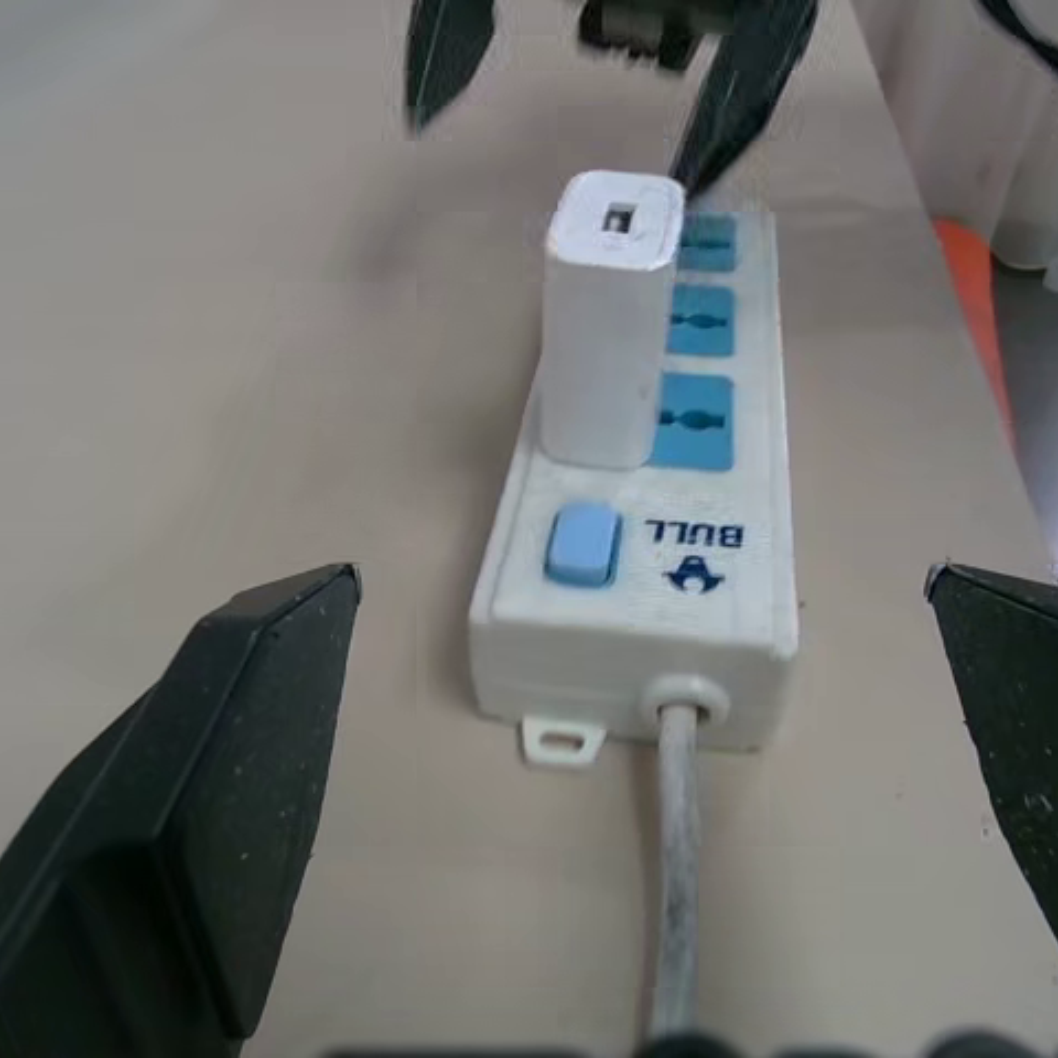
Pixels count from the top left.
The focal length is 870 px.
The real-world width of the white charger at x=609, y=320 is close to 2 cm.
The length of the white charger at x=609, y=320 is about 6 cm.
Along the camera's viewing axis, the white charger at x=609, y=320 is 15 cm out.
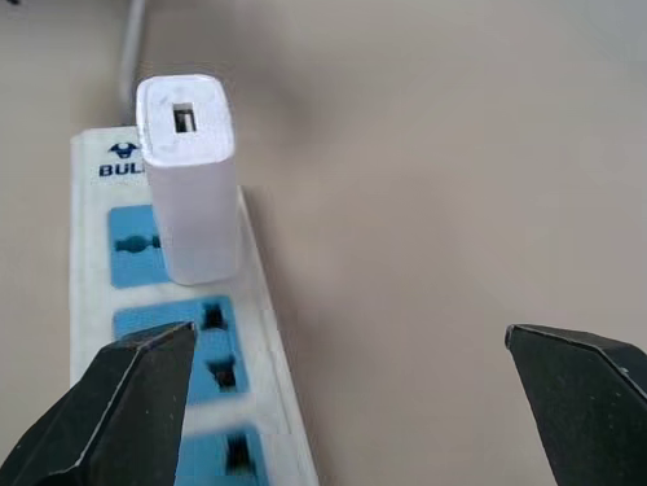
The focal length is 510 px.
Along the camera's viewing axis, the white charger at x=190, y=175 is 14 cm out.
